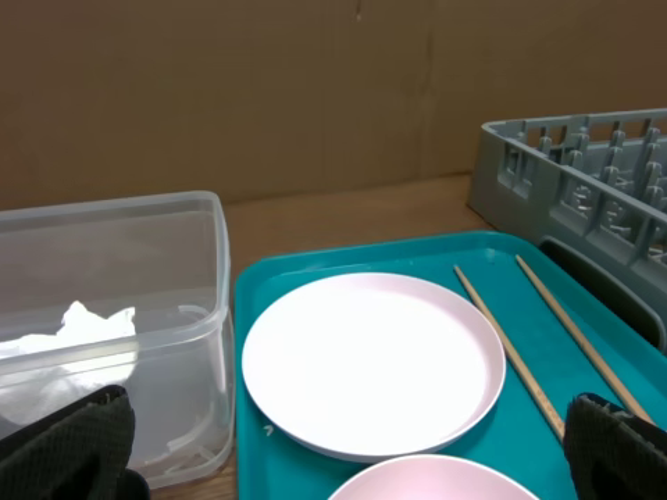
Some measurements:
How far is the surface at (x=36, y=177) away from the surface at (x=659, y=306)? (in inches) 25.4 in
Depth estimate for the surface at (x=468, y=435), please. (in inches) 11.1 in
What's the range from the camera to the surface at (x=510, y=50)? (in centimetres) 60.7 cm
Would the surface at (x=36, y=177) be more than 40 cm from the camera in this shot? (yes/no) yes
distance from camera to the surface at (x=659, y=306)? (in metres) 0.329 m
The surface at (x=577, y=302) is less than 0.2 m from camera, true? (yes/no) no
